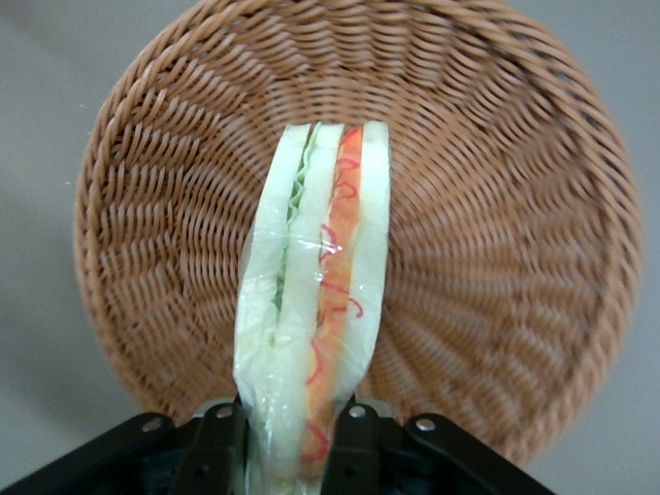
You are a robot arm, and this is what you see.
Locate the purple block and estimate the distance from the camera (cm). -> I can't answer that: there isn't a purple block in the photo.
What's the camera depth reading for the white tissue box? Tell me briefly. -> The camera can't see the white tissue box from here.
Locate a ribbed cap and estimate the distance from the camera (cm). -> I don't see a ribbed cap.
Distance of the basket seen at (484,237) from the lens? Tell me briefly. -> About 23.5 centimetres from the camera.
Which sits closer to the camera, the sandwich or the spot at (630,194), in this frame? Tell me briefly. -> The sandwich, I think.
